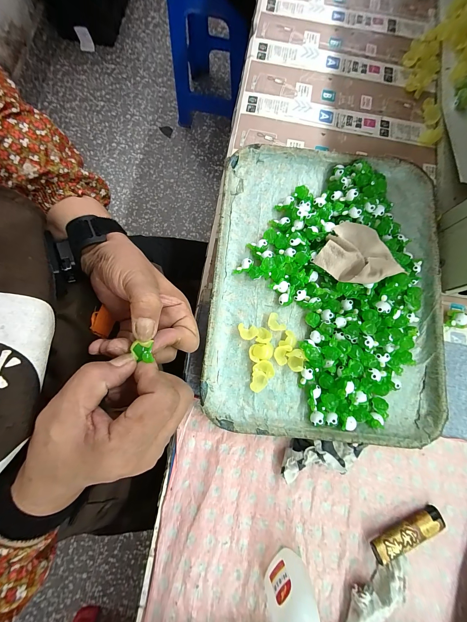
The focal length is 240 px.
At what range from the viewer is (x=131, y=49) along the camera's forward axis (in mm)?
1362

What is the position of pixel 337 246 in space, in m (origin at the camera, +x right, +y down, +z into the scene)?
(0.116, -0.072, 0.270)

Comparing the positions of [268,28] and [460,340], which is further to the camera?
[268,28]

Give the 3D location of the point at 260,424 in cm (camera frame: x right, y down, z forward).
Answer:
(2.8, 11.8, 25.1)

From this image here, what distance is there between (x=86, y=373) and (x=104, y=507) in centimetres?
27.2

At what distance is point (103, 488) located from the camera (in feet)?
1.036

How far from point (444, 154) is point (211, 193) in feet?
3.216

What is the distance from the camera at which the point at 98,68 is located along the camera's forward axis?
4.336ft

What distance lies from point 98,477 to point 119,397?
61mm

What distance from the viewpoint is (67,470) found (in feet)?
0.513

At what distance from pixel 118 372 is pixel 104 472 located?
62mm

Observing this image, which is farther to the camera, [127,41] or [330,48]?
[127,41]

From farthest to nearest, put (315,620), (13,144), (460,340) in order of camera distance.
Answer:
1. (460,340)
2. (13,144)
3. (315,620)

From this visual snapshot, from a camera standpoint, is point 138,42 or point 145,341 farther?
point 138,42

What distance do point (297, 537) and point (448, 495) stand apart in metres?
0.170

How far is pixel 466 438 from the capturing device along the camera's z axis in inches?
10.77

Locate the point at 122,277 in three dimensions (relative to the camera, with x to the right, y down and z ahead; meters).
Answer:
(-0.096, -0.029, 0.210)

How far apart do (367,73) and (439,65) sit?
0.346ft

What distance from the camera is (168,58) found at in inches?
53.26

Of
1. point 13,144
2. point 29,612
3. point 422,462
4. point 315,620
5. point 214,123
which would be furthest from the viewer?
point 214,123

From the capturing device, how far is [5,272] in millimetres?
172

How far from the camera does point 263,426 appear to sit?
250mm

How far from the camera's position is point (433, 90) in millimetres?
365
